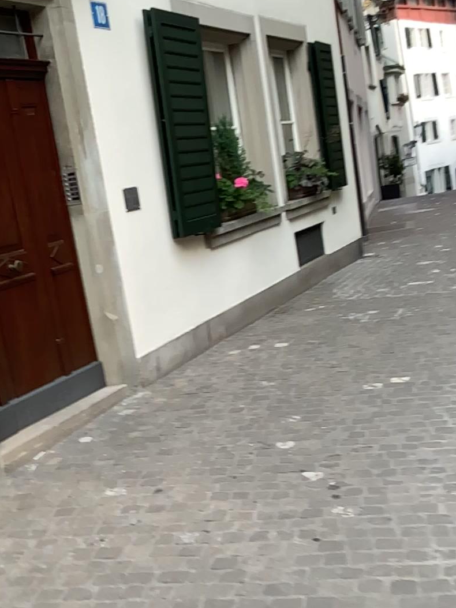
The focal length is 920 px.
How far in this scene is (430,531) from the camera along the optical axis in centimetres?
335

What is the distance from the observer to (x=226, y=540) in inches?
137

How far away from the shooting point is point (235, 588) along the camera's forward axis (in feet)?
10.1

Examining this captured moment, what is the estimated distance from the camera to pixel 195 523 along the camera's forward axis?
3.69 meters

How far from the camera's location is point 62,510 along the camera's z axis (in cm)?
402
